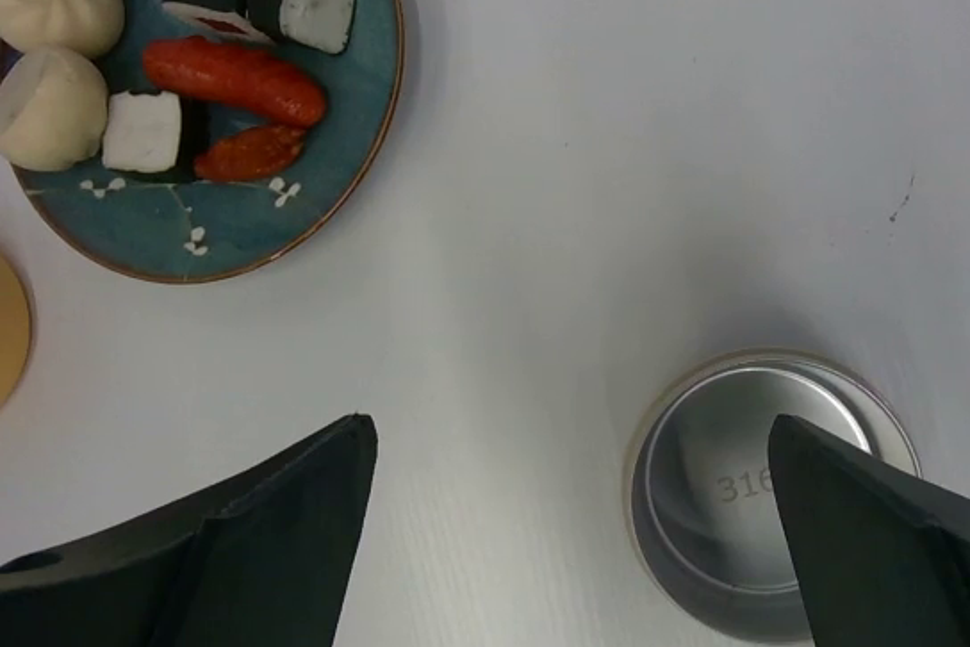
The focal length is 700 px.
axial distance tip to the plate located at (156,232): 18.1 cm
the sausage located at (236,75) lateral side vs the fingertips: Left
forward gripper travel left to the sausage located at (236,75): 22.2 cm
